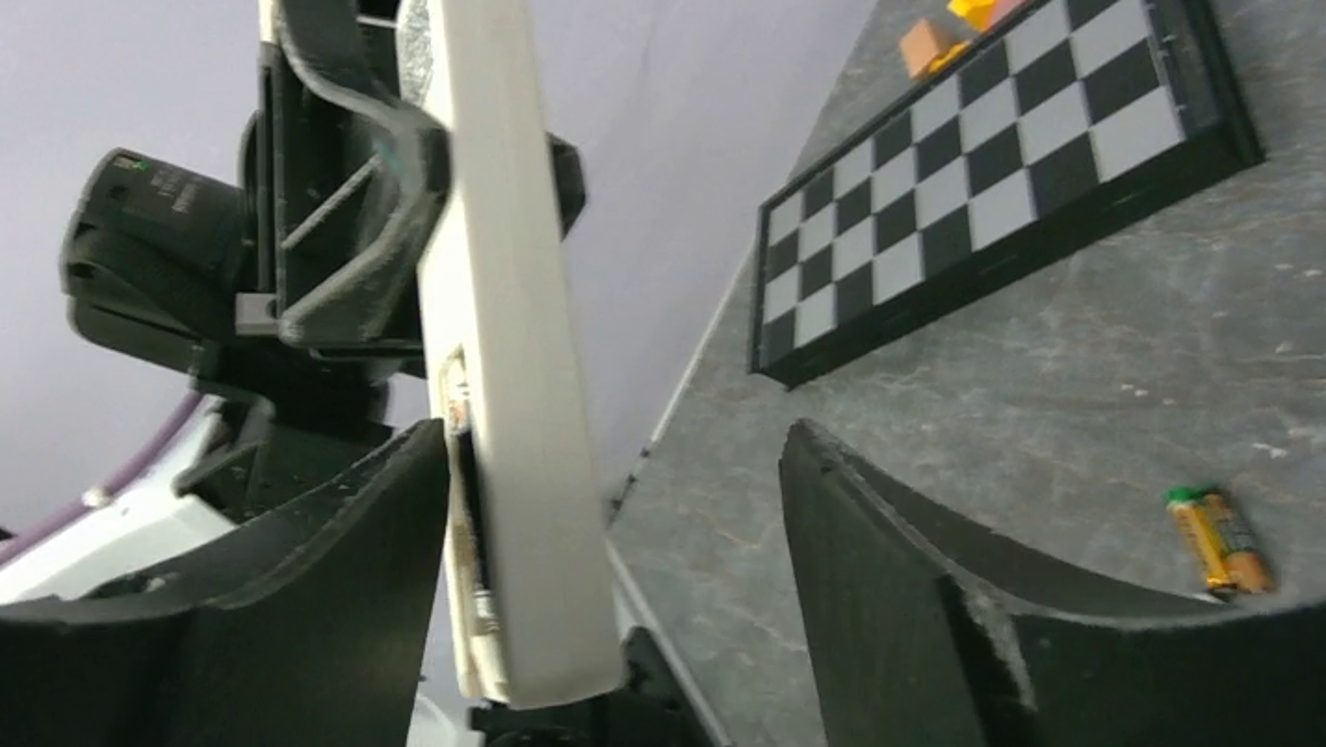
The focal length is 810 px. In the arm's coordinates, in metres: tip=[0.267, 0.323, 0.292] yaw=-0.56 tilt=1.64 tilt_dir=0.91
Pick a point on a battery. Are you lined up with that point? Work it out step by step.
Battery: at (1243, 558)
Spot straight below the gripper: (615, 432)
Error right in the image ≈ 0.004 m
Error up in the image ≈ 0.061 m (measured in the arm's xy plane; from this camera angle, the point appears below the landing spot)
Image right, in the arm's axes = (cos(yaw), sin(yaw)) = (cos(-0.56), sin(-0.56)) = (0.847, -0.531)
Image up, in the arm's axes = (-sin(yaw), cos(yaw)) = (0.531, 0.847)
Move = error right · image right + error up · image up = 0.004 · (0.847, -0.531) + 0.061 · (0.531, 0.847) = (0.036, 0.050) m
New position = tip + move = (0.267, 0.323) + (0.036, 0.050) = (0.303, 0.373) m
Length of the move = √(0.036² + 0.050²) = 0.062 m
Lined up (within 0.02 m)? 0.062 ≥ 0.02, so no
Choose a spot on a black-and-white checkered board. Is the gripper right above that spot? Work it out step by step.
Black-and-white checkered board: at (1052, 112)
Spot straight below the gripper: (615, 432)
Error right in the image ≈ 0.051 m
Error up in the image ≈ 0.289 m
Image right, in the arm's axes = (cos(yaw), sin(yaw)) = (cos(-0.56), sin(-0.56)) = (0.847, -0.531)
Image up, in the arm's axes = (-sin(yaw), cos(yaw)) = (0.531, 0.847)
Move = error right · image right + error up · image up = 0.051 · (0.847, -0.531) + 0.289 · (0.531, 0.847) = (0.197, 0.218) m
New position = tip + move = (0.267, 0.323) + (0.197, 0.218) = (0.464, 0.541) m
Length of the move = √(0.197² + 0.218²) = 0.294 m
Lined up (within 0.02 m)? 0.294 ≥ 0.02, so no
